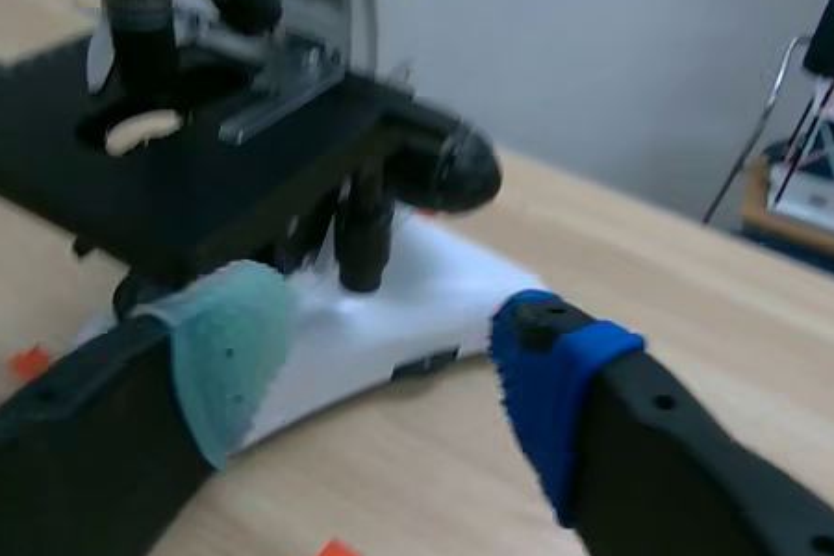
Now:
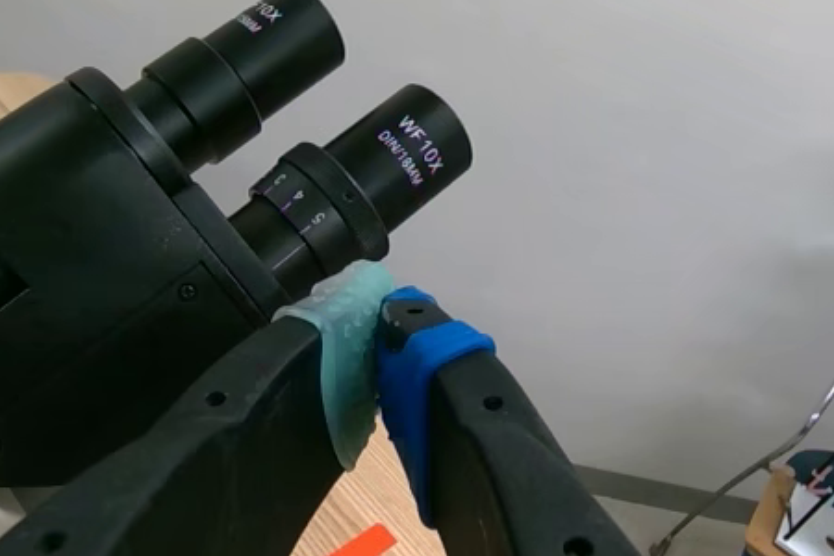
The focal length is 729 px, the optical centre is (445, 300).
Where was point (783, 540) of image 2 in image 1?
[773, 206]
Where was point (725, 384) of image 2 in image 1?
[687, 117]
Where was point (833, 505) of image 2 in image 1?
[807, 173]
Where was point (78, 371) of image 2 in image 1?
out of view
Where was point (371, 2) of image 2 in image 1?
out of view
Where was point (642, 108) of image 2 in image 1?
out of view
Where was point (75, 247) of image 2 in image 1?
out of view
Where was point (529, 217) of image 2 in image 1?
[471, 3]
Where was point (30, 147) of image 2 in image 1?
out of view
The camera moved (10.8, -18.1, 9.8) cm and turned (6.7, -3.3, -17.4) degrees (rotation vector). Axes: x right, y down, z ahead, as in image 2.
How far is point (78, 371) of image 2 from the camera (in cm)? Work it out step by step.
Match in image 1: out of view, so can't triangulate
Estimated depth ≈ 14.6 cm
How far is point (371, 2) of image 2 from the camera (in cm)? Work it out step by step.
Match in image 1: out of view, so can't triangulate
Estimated depth ≈ 98.6 cm
